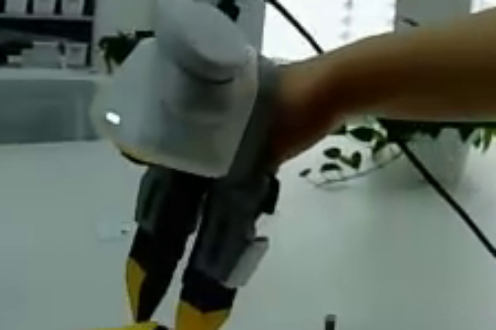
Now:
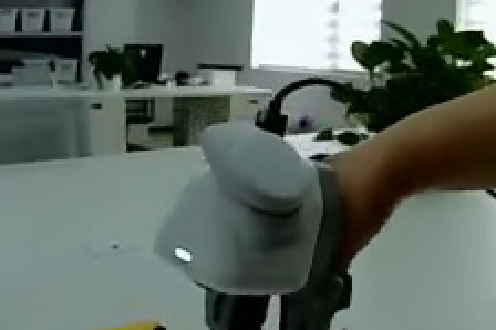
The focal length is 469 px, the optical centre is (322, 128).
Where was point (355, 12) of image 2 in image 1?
[369, 9]
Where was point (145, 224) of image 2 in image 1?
hidden
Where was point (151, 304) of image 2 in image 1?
hidden
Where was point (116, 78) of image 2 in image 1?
hidden
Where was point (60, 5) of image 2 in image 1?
out of view
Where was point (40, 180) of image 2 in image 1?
[49, 161]
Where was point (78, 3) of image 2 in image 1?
out of view
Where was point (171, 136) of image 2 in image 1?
hidden
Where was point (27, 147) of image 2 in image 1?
[36, 128]
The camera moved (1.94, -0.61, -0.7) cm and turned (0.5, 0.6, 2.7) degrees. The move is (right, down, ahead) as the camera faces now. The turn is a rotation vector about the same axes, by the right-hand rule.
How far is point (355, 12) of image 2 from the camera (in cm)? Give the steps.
Same point in image 1: (369, 9)
Lens distortion: small
With the camera's turn undone = (369, 9) rotated by (-0.5, -0.6, -2.7) degrees = (358, 11)
Parallax in x = 358 − 355 = 3 px, too small to triangulate
Estimated depth ≈ 341.8 cm
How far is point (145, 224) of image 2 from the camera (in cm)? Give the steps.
Same point in image 1: hidden, so can't triangulate
Estimated depth ≈ 68.7 cm
